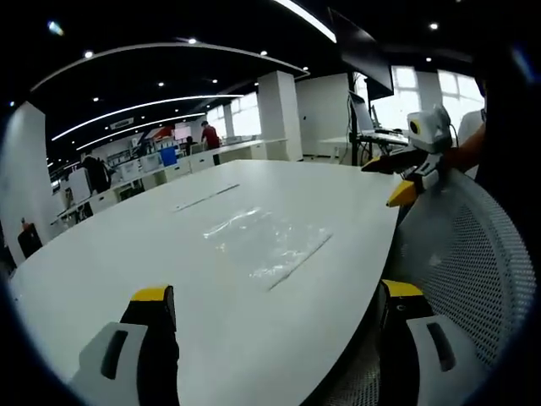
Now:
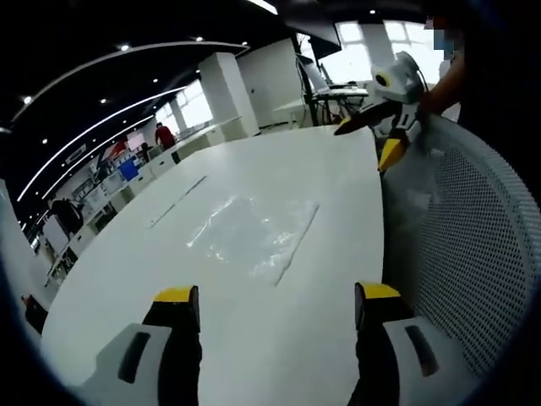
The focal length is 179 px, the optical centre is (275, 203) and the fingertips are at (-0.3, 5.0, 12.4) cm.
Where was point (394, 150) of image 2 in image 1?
[405, 191]
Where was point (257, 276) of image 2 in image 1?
[255, 279]
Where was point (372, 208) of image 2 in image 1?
[378, 249]
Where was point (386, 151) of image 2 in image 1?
[398, 190]
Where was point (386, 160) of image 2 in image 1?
[396, 198]
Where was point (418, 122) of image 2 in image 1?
[436, 171]
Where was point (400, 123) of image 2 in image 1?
[419, 169]
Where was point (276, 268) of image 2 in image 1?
[274, 276]
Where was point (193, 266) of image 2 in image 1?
[201, 255]
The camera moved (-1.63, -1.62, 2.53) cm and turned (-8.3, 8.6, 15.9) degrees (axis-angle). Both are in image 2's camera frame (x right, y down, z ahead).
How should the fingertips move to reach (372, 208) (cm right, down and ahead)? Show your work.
In image 1: (378, 249)
Lens distortion: too large to triangulate
Depth by eye ≈ 27.1 cm
Right of the camera ≈ 16.3 cm
Down from the camera ≈ 0.8 cm
Offset = (right, down, depth) - fingertips = (16.3, 0.8, 27.1) - (-0.3, 5.0, 12.4) = (16.6, -4.2, 14.7) cm
Between the fingers? no
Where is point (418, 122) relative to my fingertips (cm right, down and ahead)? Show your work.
In image 1: (436, 171)
Lens distortion: large, but it has little effect on this depth
Corrected for the turn = (436, 171) rotated by (8.3, -8.6, -15.9) degrees = (383, 111)
Parallax in x = 383 - 418 = -35 px
Pixels from centre = 383 - 275 = 108 px
Depth = (focal length * move right - pixels from centre * move ahead) / parallax = (179 * (-1.63) - 108 * 2.53) / (-35) = (-291.77 - 273.24) / (-35) = -565.01 / (-35) = 16.1 cm
Right of the camera ≈ 18.7 cm
Down from the camera ≈ -10.7 cm
Offset = (right, down, depth) - fingertips = (18.7, -10.7, 16.1) - (-0.3, 5.0, 12.4) = (19.0, -15.7, 3.7) cm
Between the fingers? no
